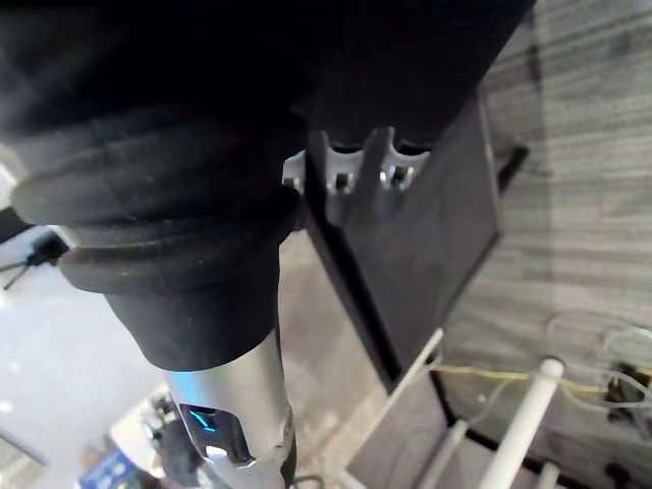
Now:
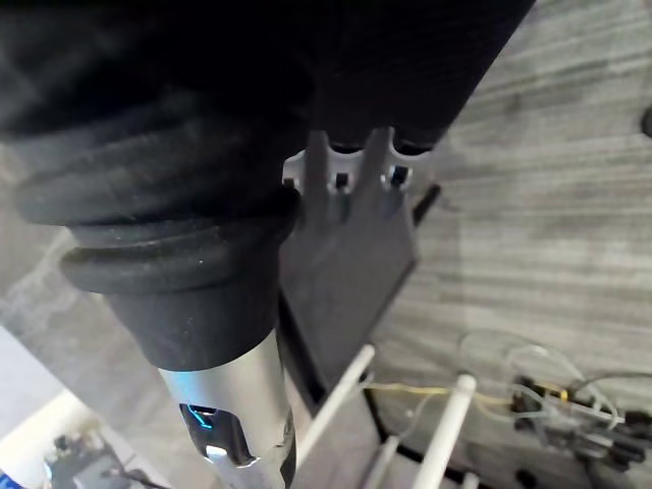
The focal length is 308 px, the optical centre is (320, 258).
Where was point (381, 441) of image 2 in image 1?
[448, 425]
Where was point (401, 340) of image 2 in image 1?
[475, 322]
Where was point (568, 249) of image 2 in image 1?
out of view
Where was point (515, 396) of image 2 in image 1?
[612, 384]
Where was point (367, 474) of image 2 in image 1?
[435, 455]
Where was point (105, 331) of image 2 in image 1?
hidden
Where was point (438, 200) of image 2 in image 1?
[525, 163]
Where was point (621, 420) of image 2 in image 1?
out of view
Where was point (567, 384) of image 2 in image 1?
out of view
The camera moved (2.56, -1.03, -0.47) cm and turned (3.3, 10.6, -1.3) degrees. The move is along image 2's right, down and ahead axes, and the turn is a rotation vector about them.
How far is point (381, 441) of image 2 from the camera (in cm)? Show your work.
Same point in image 1: (448, 425)
Lens distortion: small
Without the rotation = (448, 425) rotated by (-3.3, -10.6, 1.3) degrees = (384, 441)
Shift in x = 384 − 381 = 3 px, too small to triangulate
Depth ≈ 156.9 cm
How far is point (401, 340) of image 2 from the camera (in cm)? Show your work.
Same point in image 1: (475, 322)
Lens distortion: small
Without the rotation = (475, 322) rotated by (-3.3, -10.6, 1.3) degrees = (409, 338)
Shift in x = 409 − 401 = 8 px, too small to triangulate
Depth ≈ 115.3 cm
